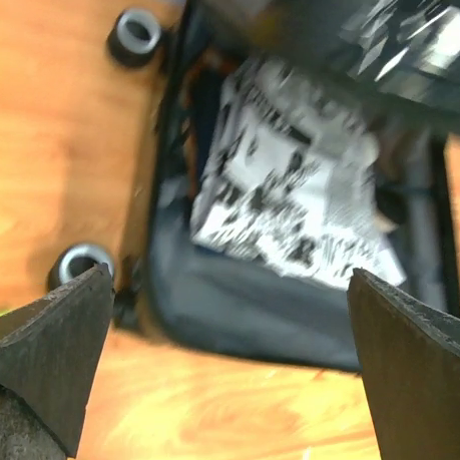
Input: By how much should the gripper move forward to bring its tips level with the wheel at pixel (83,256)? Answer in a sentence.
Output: Looking down the gripper's axis, the fingertips are behind the wheel at pixel (83,256) by 5.6 inches.
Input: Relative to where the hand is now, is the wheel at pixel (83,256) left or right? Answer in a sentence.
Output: From the hand's current position, the wheel at pixel (83,256) is to the left.
